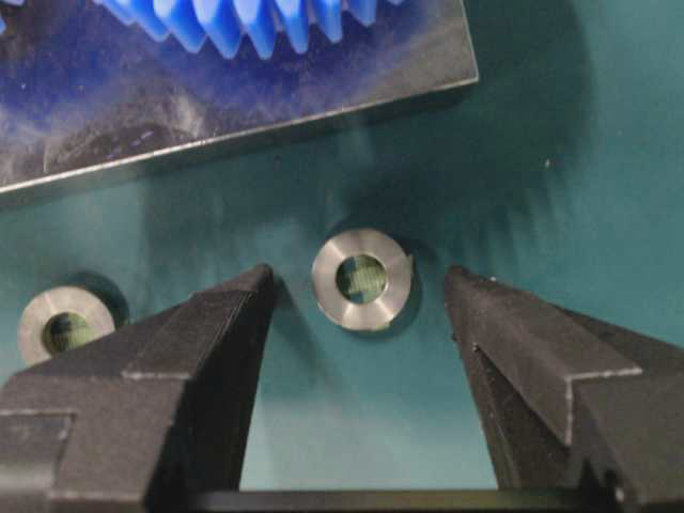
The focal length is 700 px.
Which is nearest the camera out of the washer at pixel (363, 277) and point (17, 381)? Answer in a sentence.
In this photo, of the washer at pixel (363, 277) and point (17, 381), the one closer to the camera is point (17, 381).

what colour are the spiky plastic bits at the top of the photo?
they're bright blue.

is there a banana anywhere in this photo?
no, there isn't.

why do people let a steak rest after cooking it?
resting helps the meat hold on to its juices when you cut it.

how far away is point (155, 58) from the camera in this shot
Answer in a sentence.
Point (155, 58) sits 0.15 metres from the camera.

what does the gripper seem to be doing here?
getting ready to pick up a metal ring

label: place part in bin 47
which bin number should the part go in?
it should go in bin 47.

